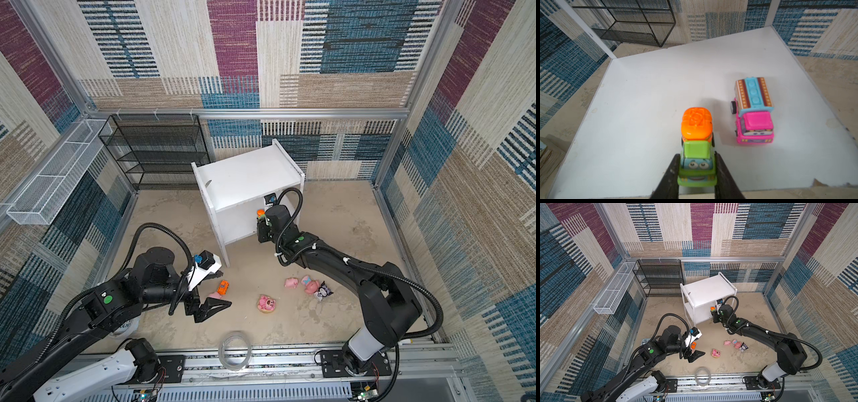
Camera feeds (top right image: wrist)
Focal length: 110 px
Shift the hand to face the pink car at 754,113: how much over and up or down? 4.6 centimeters right, 3.8 centimeters up
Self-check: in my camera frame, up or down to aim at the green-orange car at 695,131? up
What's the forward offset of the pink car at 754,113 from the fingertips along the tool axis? roughly 1.1 centimeters
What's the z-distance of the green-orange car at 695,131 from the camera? roughly 8.3 centimeters
